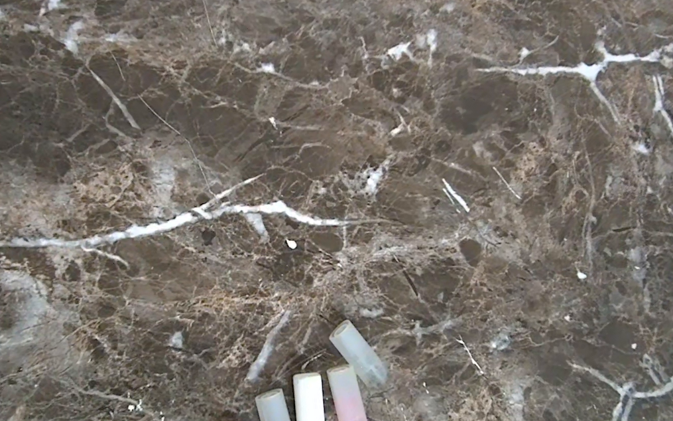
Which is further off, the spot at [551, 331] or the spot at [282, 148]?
the spot at [551, 331]
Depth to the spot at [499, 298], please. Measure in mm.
about 310mm
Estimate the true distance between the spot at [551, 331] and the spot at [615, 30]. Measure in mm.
about 240mm
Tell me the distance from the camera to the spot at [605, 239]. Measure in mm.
about 355mm
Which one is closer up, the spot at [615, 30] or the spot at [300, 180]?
the spot at [300, 180]
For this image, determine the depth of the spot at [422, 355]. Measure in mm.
about 281mm
